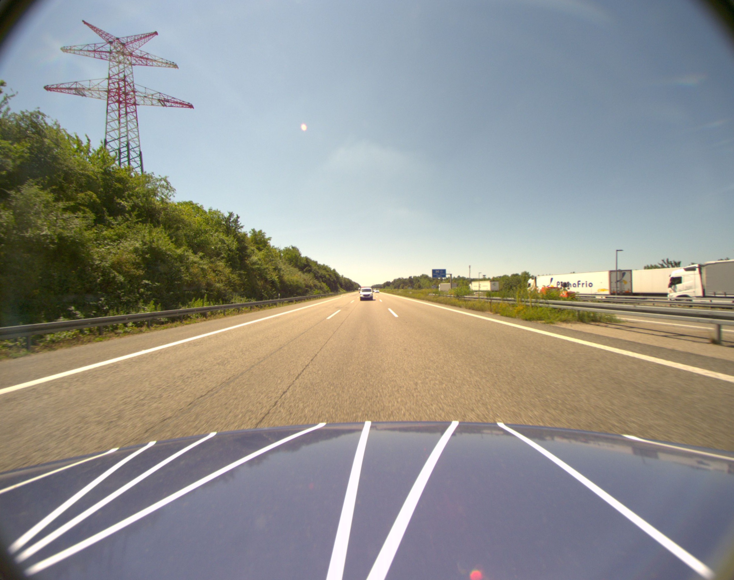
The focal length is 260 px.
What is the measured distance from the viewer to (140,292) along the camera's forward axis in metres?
14.0

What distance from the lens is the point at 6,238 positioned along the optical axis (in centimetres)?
948

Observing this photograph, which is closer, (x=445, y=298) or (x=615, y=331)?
(x=615, y=331)

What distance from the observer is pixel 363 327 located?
10899mm

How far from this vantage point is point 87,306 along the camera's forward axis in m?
11.4

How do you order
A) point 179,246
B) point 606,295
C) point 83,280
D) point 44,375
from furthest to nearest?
point 606,295 → point 179,246 → point 83,280 → point 44,375

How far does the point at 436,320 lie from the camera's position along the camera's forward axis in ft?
41.6

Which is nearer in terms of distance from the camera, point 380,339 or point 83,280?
point 380,339

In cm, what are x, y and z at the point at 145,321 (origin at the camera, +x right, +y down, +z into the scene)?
(-946, 119, 1094)

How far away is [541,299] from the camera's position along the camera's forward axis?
11.8 meters

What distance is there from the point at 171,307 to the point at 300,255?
54.7 metres

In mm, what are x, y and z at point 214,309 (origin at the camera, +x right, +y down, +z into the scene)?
(-9464, 1045, 15832)

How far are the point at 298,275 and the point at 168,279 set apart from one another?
1298 inches

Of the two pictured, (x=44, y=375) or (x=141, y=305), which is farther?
(x=141, y=305)

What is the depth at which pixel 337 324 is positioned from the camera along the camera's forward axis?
12290 millimetres

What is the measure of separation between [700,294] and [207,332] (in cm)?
3823

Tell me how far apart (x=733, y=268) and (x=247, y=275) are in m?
42.7

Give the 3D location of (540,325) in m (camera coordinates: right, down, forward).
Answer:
(6.72, 1.26, 10.06)

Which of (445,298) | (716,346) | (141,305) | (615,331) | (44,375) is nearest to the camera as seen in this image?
(44,375)

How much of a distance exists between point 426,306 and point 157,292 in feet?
59.9

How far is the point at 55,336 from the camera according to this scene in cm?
780

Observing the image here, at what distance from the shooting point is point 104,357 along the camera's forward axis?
703 centimetres

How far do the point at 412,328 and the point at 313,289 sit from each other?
156 feet
